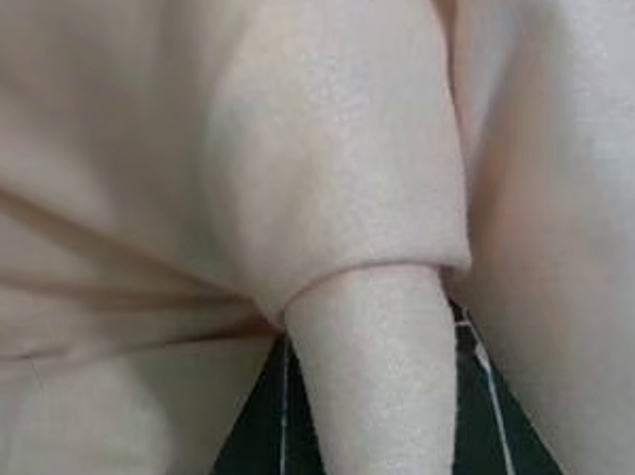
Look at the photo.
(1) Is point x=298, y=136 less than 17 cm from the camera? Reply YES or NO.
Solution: YES
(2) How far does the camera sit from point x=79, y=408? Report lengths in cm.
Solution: 12.2
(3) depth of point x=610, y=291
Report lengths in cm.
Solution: 8.8
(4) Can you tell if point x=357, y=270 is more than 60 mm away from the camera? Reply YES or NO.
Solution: YES
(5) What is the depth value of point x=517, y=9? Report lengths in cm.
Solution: 9.7
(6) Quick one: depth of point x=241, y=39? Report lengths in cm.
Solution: 8.9
